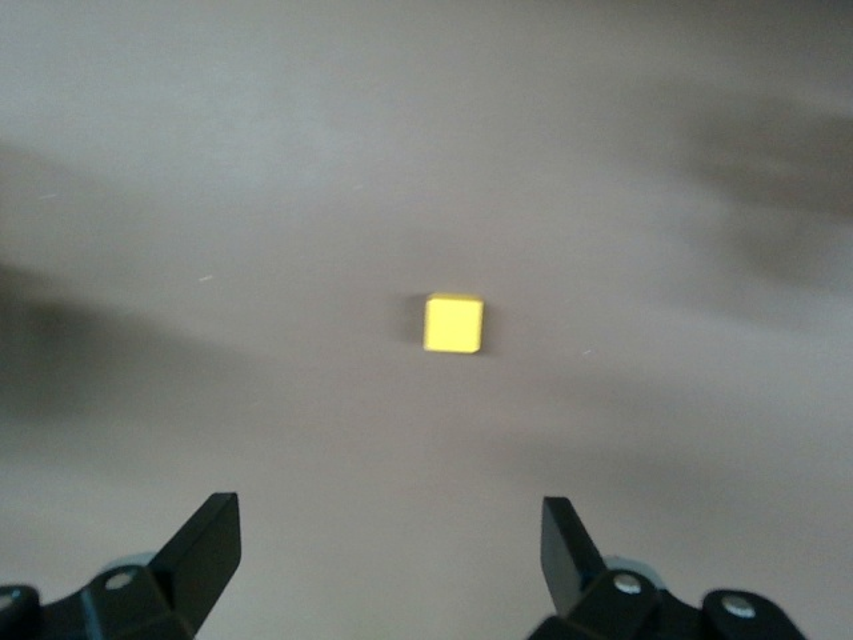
Q: How much distance separates the camera from the yellow block? No need to be exact.
A: 51 cm
Q: Could a parallel gripper set to 3 cm close around the yellow block? (Y/N)
A: N
